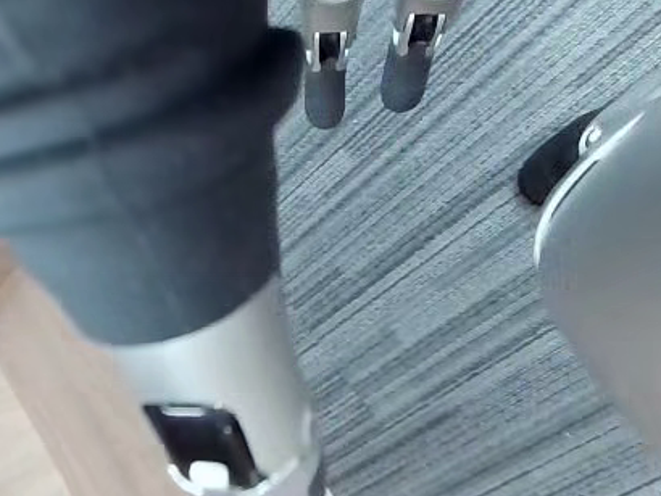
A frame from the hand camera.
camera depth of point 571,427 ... 0.59 meters.
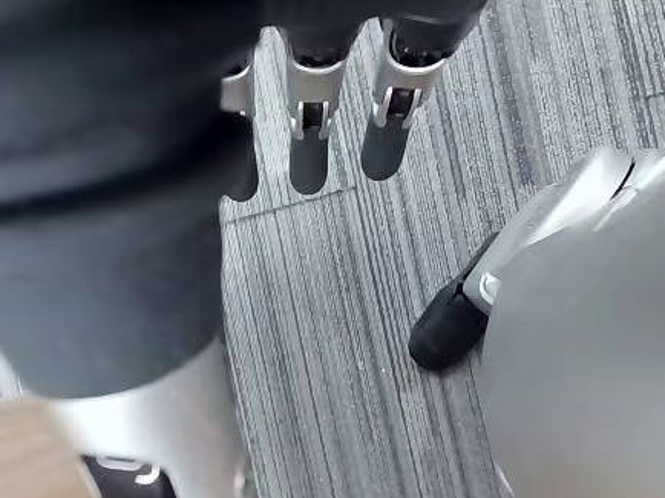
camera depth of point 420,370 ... 0.59 meters.
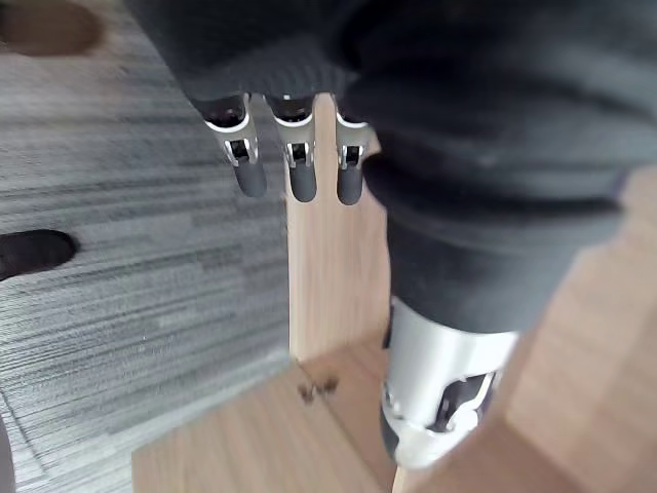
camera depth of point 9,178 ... 0.46 meters.
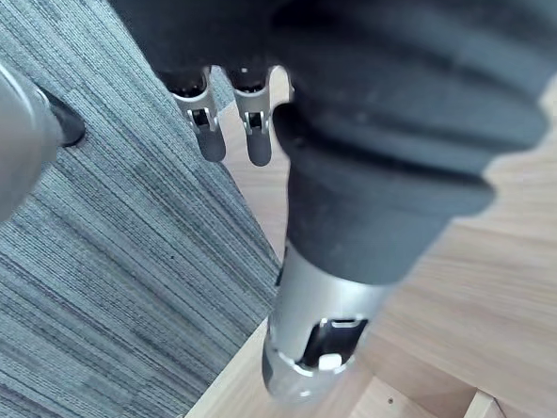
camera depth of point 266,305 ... 0.69 meters.
